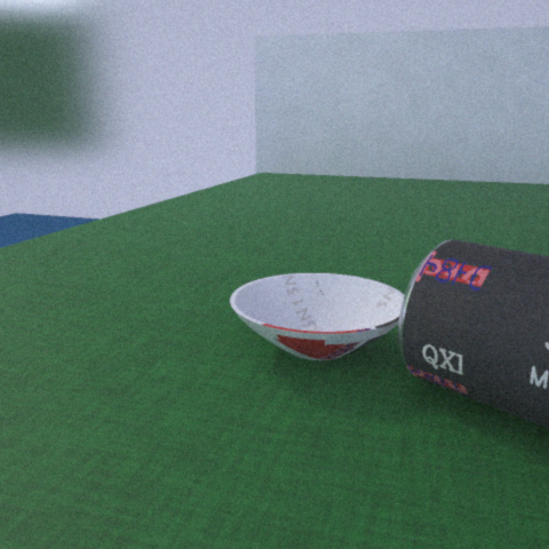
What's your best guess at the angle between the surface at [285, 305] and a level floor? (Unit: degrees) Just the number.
41

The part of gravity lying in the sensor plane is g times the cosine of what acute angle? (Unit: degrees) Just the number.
17

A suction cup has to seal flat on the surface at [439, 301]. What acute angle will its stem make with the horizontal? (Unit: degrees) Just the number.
27

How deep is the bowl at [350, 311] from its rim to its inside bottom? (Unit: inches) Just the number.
1

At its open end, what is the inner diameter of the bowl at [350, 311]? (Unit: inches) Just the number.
4

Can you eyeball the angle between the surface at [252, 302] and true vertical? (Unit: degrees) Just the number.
43

